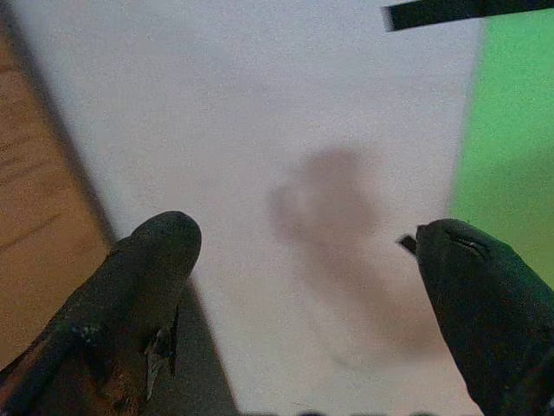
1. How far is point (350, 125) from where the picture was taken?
About 299 millimetres.
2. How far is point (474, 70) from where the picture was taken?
About 245 millimetres.
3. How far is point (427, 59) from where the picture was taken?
About 250 millimetres.
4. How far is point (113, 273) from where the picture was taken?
About 69 millimetres.
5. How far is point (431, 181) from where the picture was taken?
About 305 millimetres.
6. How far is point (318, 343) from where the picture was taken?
About 510 millimetres.
